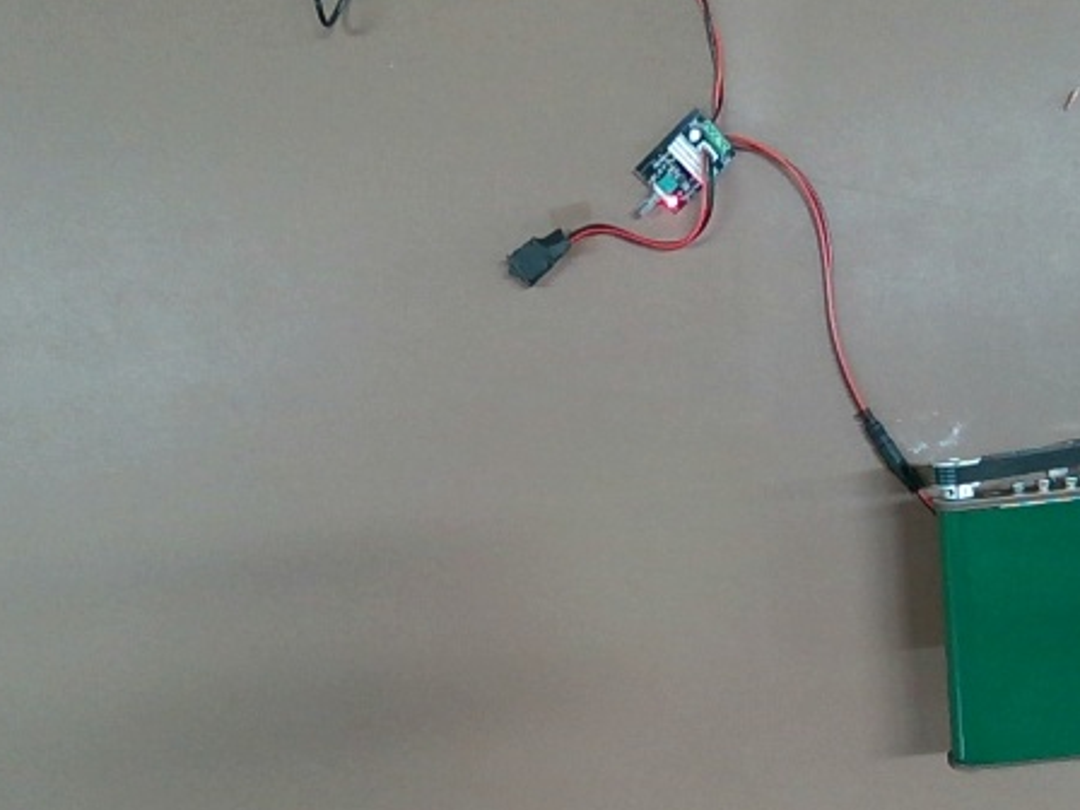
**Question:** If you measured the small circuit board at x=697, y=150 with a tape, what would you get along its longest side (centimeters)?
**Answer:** 6

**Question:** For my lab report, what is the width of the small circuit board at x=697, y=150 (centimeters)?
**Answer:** 4

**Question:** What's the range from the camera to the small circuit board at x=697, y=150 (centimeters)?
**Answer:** 53

